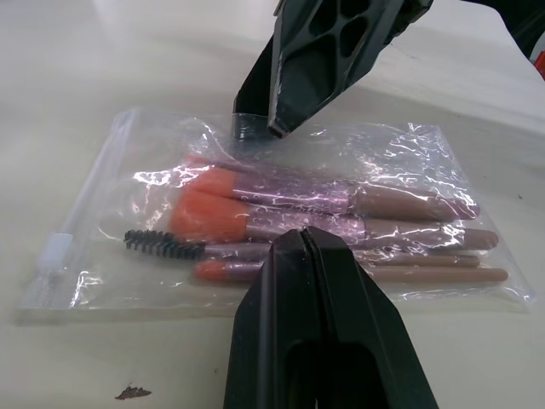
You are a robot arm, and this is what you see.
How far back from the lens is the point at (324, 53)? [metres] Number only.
0.098
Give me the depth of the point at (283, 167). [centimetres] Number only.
13.0
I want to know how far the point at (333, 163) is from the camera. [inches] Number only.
5.5
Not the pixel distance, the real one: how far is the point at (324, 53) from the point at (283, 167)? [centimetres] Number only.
4.5
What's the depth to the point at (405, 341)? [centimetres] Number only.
6.1
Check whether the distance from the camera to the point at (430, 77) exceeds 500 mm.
no
